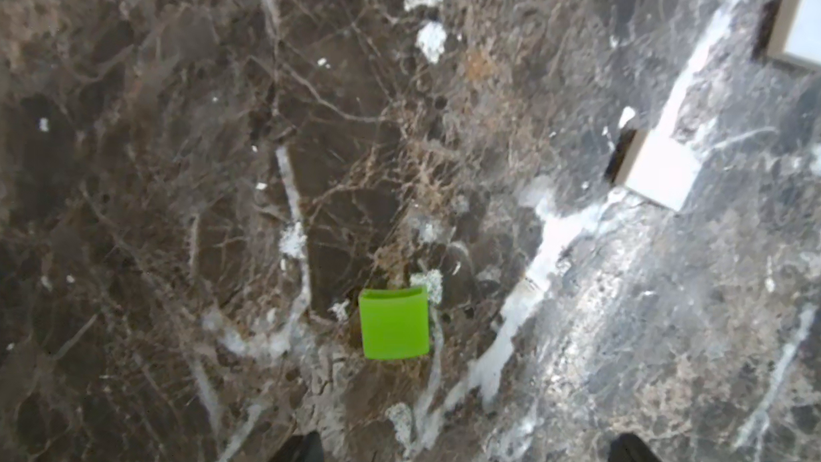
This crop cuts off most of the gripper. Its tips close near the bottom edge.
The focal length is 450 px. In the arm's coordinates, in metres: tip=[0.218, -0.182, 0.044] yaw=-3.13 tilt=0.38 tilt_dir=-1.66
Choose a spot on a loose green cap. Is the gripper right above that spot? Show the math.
Loose green cap: pixel (392, 324)
Spot straight below the gripper: (458, 378)
Error right in the image ≈ -0.018 m
Error up in the image ≈ 0.018 m
Image right, in the arm's axes = (cos(yaw), sin(yaw)) = (cos(-3.13), sin(-3.13)) = (-1.000, -0.012)
Image up, in the arm's axes = (-sin(yaw), cos(yaw)) = (0.012, -1.000)
Move = error right · image right + error up · image up = -0.018 · (-1.000, -0.012) + 0.018 · (0.012, -1.000) = (0.018, -0.018) m
New position = tip + move = (0.218, -0.182) + (0.018, -0.018) = (0.236, -0.200) m
Distance to move = √(0.018² + (-0.018)²) = 0.025 m
Lined up (within 0.02 m)? 0.025 ≥ 0.02, so no
